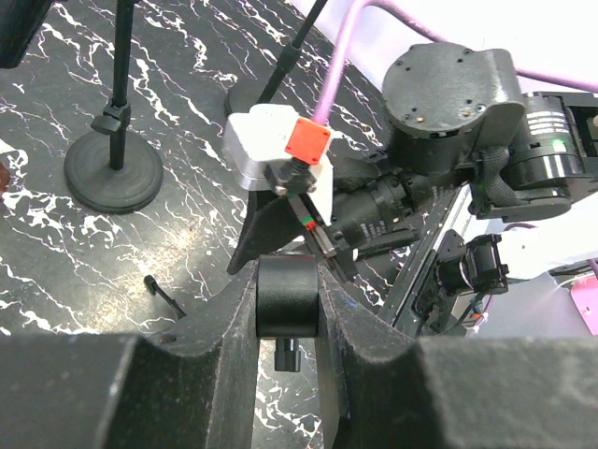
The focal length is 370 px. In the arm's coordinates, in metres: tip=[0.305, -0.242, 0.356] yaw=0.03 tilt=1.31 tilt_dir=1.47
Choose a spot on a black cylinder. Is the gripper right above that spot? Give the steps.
Black cylinder: pixel (287, 299)
Going straight down, the gripper lands at: (287, 272)
Gap right in the picture ≈ -0.008 m
Gap up in the picture ≈ -0.016 m
Picture right, in the arm's axes = (cos(yaw), sin(yaw)) = (cos(0.03), sin(0.03)) = (1.000, 0.030)
Picture up, in the arm's axes = (-sin(yaw), cos(yaw)) = (-0.030, 1.000)
Move = gap right × picture right + gap up × picture up = -0.008 × (1.000, 0.030) + (-0.016) × (-0.030, 1.000) = (-0.008, -0.016) m
New position = tip + move = (0.305, -0.242) + (-0.008, -0.016) = (0.297, -0.258) m
Distance to move = √((-0.008)² + (-0.016)²) = 0.018 m
Lined up (within 0.02 m)? 0.018 < 0.02, so yes
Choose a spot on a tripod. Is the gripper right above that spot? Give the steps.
Tripod: pixel (105, 182)
Going straight down, the gripper lands at: (287, 272)
Gap right in the picture ≈ -0.101 m
Gap up in the picture ≈ 0.181 m
Picture right, in the arm's axes = (cos(yaw), sin(yaw)) = (cos(0.03), sin(0.03)) = (1.000, 0.030)
Picture up, in the arm's axes = (-sin(yaw), cos(yaw)) = (-0.030, 1.000)
Move = gap right × picture right + gap up × picture up = -0.101 × (1.000, 0.030) + 0.181 × (-0.030, 1.000) = (-0.106, 0.178) m
New position = tip + move = (0.305, -0.242) + (-0.106, 0.178) = (0.199, -0.064) m
Distance to move = √((-0.106)² + 0.178²) = 0.207 m
Lined up (within 0.02 m)? 0.207 ≥ 0.02, so no
